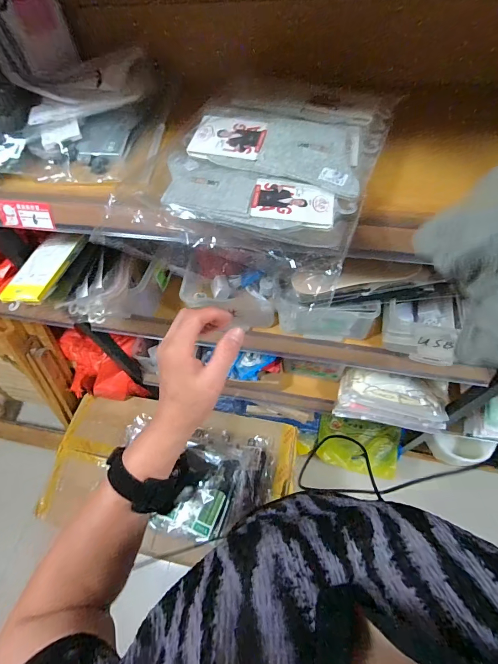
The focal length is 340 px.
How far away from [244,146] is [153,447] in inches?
14.10

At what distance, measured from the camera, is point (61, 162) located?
0.496 m

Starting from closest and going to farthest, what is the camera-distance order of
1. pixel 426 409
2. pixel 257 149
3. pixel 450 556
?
pixel 450 556
pixel 257 149
pixel 426 409

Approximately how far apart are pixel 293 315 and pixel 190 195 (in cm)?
33.7

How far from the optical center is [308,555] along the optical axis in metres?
0.263

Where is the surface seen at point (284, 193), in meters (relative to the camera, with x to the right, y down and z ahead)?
(0.041, -0.158, 0.390)

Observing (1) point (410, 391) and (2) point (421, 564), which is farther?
(1) point (410, 391)

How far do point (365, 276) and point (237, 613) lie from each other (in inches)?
19.21

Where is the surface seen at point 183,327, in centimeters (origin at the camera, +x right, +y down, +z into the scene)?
(-6.1, -0.4, 31.8)

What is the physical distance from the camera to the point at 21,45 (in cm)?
49.3

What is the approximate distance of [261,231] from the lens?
1.199 feet

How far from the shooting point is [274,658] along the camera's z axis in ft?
0.654

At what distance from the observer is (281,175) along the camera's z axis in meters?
0.399

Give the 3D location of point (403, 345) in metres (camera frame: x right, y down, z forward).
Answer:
(0.295, 0.025, 0.653)

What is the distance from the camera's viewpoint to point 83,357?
1103 mm

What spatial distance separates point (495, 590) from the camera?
0.214 meters

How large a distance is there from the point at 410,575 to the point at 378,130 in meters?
0.484

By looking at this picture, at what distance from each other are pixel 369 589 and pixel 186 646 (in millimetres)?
125

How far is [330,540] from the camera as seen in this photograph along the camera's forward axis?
27.3 cm

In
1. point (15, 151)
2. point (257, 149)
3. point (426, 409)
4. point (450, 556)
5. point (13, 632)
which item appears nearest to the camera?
point (450, 556)

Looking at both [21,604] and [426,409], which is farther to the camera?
[426,409]

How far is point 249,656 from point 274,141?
46.9 centimetres

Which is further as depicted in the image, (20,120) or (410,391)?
(410,391)
